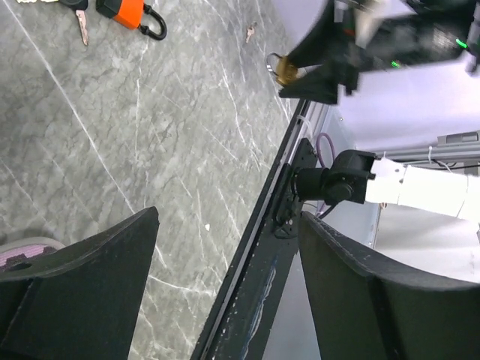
find the forward offset of the padlock located at column 125, row 11 from the fingertips along the gripper's pointing direction
[metres]
0.251

Is the padlock located at column 125, row 11 found on the right side of the jaws from the camera's view? (Y/N)
N

